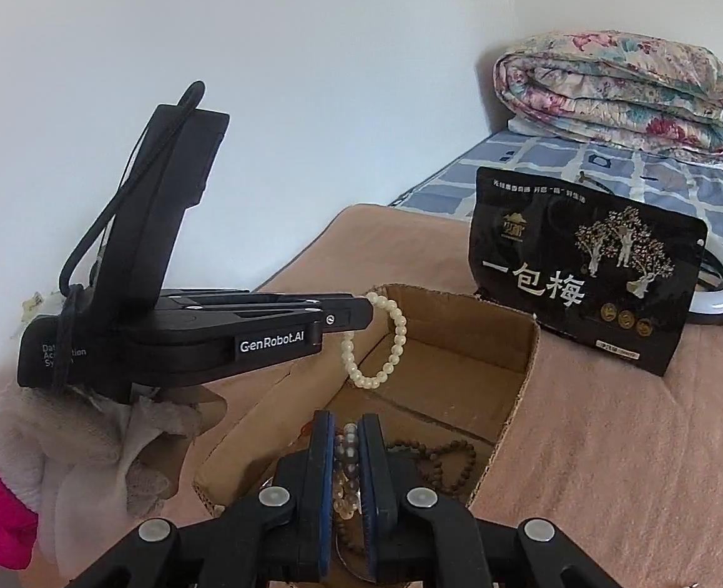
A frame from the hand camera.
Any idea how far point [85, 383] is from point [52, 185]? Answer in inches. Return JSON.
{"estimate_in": 13.5}

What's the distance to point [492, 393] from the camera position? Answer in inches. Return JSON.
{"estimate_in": 12.3}

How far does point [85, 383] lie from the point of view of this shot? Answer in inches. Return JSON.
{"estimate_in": 4.2}

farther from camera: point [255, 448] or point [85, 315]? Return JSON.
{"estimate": "point [255, 448]"}

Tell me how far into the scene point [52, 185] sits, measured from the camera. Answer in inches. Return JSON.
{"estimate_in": 11.9}

